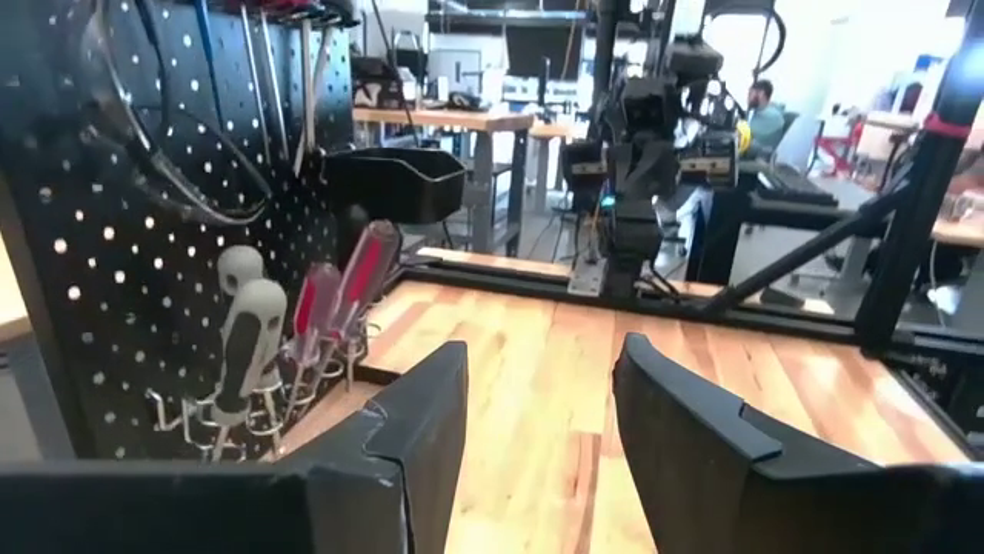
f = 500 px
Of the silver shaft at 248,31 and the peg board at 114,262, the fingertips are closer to the peg board.
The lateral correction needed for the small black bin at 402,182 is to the left.
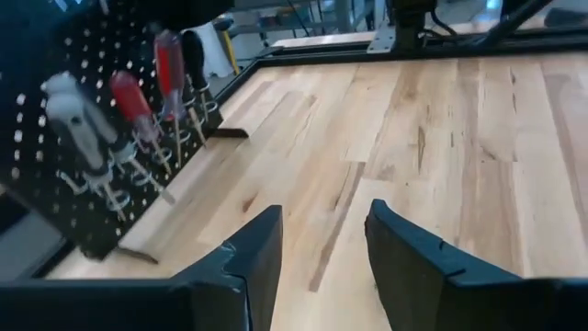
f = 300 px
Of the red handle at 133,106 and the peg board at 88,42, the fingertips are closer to the red handle.
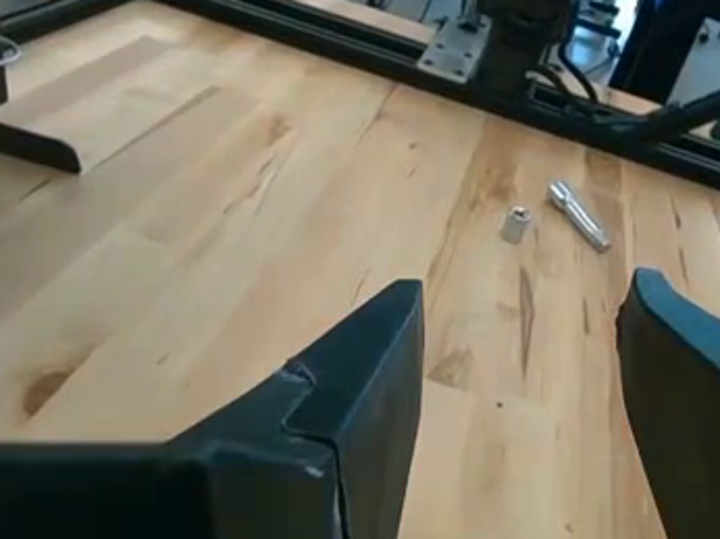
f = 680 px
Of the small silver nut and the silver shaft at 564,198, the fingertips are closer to the small silver nut.
